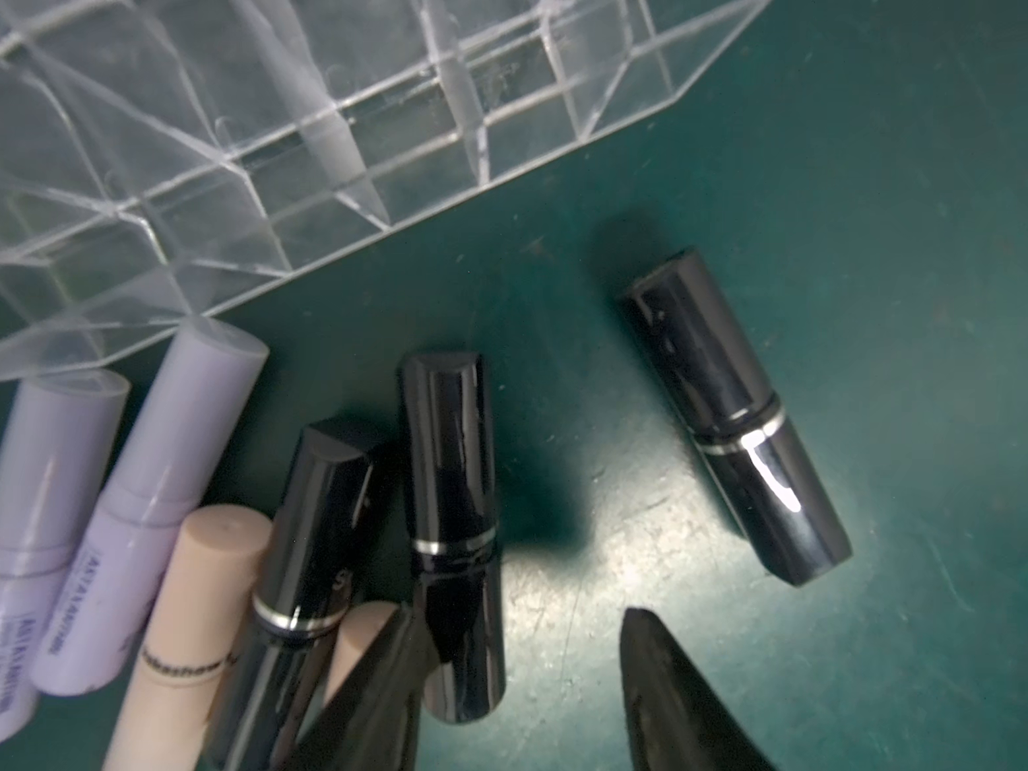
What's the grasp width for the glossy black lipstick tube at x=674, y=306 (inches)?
Just about 0.8in.
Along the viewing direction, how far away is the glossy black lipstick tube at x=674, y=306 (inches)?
It's 3.6in away.
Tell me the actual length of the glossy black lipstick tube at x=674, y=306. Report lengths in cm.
7.2cm, roughly.
